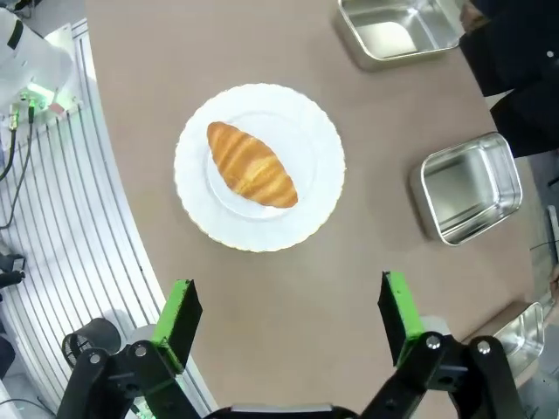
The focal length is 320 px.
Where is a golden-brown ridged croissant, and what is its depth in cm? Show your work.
Position in the image: (253, 172)
Opposite edges: (219, 122), (275, 206)
Size in pixels = √((275 − 219)² + (206 − 122)²) = 101 px
True size ≈ 12.6 cm
Distance from the camera = focal length × true size / size in pixels = 320 × 12.6 / 101 = 39.9 cm
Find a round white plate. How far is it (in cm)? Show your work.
Position in the image: (272, 113)
Opposite edges: (175, 167), (344, 167)
Size in pixels = 344 − 175 = 169 px
True size ≈ 22.2 cm
Distance from the camera = focal length × true size / size in pixels = 320 × 22.2 / 169 = 42.0 cm
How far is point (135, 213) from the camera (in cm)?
40.2
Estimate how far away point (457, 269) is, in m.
0.431
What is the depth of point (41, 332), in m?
0.512
